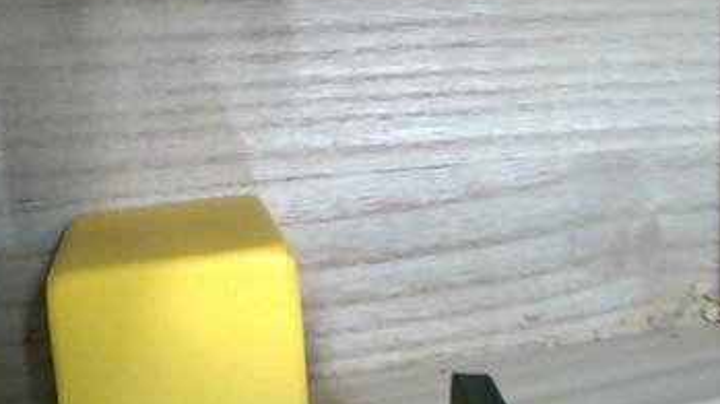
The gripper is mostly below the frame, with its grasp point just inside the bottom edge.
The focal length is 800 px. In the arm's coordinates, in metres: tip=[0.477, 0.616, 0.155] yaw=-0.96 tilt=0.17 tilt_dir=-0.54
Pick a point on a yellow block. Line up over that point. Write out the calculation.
Yellow block: at (180, 347)
Going straight down, the gripper lands at: (222, 392)
Error right in the picture ≈ -0.008 m
Error up in the picture ≈ 0.011 m
Picture right, in the arm's axes = (cos(yaw), sin(yaw)) = (cos(-0.96), sin(-0.96)) = (0.574, -0.819)
Picture up, in the arm's axes = (-sin(yaw), cos(yaw)) = (0.819, 0.574)
Move = error right · picture right + error up · picture up = -0.008 · (0.574, -0.819) + 0.011 · (0.819, 0.574) = (0.004, 0.013) m
New position = tip + move = (0.477, 0.616) + (0.004, 0.013) = (0.481, 0.629) m
Distance to move = √(0.004² + 0.013²) = 0.014 m
Lined up before moving (within 0.02 m)? 0.014 < 0.02, so yes
